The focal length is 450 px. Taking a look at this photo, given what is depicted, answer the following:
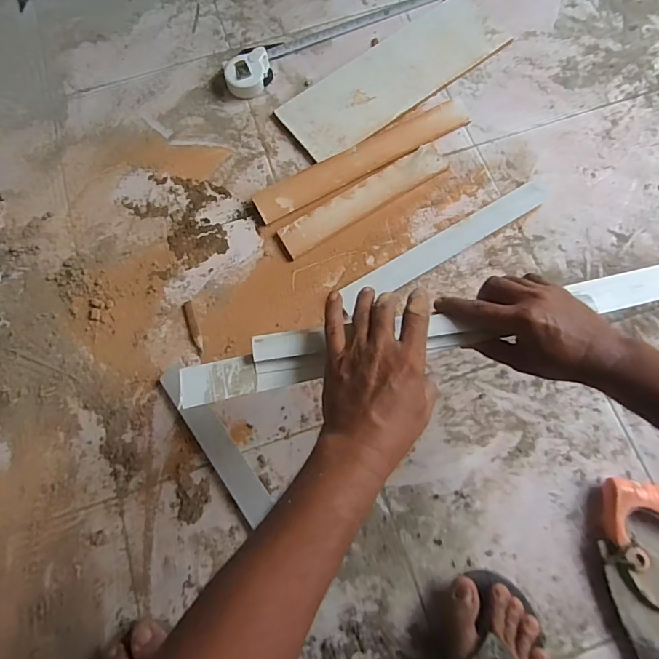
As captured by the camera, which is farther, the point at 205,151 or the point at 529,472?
the point at 205,151

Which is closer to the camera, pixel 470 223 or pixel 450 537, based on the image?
pixel 450 537

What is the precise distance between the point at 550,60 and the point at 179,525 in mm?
862

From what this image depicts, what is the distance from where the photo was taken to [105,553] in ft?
1.836

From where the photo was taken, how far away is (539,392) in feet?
1.971

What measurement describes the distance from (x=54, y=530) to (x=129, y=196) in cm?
43.9

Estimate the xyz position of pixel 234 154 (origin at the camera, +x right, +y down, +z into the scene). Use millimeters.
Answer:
(-145, -270, 650)

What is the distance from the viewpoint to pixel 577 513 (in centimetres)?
57.2

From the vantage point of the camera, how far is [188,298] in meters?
0.611

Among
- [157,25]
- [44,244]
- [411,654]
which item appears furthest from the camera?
[157,25]

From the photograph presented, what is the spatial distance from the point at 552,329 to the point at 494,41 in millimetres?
549

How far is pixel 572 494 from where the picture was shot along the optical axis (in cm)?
57.9

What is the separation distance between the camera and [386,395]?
0.361m

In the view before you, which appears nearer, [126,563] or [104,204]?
[126,563]

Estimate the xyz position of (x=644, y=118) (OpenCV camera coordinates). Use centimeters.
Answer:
(48.4, -33.0, 67.6)

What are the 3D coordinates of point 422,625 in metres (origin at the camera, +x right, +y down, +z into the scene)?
(0.100, 0.313, 0.554)

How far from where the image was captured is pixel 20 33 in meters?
0.685

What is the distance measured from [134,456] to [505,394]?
0.469m

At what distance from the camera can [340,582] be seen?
55.9 centimetres

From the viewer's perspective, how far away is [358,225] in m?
0.629

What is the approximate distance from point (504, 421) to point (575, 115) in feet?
1.569

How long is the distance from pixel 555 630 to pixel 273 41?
34.46 inches

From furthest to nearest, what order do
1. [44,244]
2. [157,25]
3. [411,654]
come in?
[157,25] > [44,244] > [411,654]
